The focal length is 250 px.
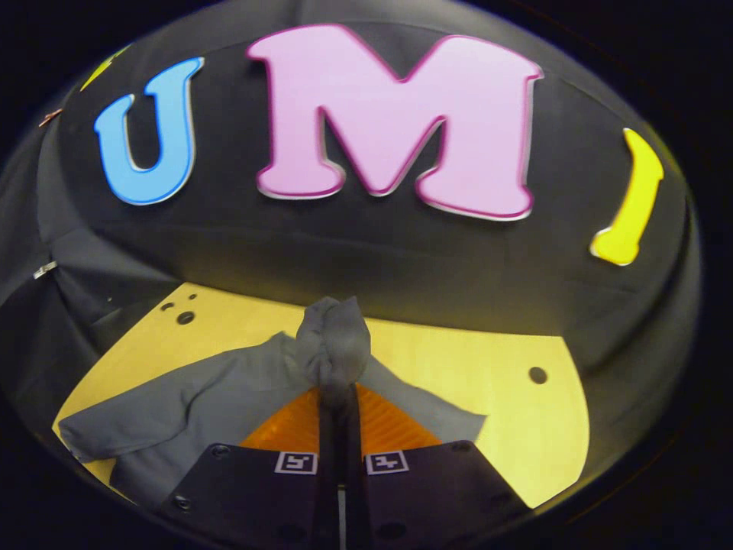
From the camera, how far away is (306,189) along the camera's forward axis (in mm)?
306

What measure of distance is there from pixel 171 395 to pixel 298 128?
523mm

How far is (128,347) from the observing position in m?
0.383

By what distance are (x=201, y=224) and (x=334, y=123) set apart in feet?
1.092

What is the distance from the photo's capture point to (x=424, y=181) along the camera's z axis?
0.277 metres

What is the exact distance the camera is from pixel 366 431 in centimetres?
8.5

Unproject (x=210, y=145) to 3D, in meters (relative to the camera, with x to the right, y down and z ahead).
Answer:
(-0.218, -0.220, 0.257)

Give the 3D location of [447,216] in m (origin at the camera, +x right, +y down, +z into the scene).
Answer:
(0.111, -0.089, 0.314)

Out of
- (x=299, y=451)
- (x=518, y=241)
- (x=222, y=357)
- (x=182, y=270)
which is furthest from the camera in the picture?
(x=182, y=270)

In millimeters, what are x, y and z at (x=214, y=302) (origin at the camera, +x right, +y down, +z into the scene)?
(-429, 87, 600)

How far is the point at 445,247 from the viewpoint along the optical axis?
358 millimetres

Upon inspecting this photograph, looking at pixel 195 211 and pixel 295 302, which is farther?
pixel 295 302

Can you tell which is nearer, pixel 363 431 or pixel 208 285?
pixel 363 431

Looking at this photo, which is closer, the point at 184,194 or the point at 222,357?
the point at 184,194

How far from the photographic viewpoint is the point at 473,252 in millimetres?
356

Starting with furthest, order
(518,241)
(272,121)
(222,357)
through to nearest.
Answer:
(222,357)
(518,241)
(272,121)

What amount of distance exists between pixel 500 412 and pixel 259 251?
578 millimetres

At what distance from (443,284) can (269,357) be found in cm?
36.8

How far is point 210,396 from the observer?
0.318 metres

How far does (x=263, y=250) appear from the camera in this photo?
42.6 centimetres

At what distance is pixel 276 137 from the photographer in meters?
0.249

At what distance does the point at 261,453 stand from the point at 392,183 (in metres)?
0.311

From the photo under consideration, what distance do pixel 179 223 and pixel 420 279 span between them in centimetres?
49.4
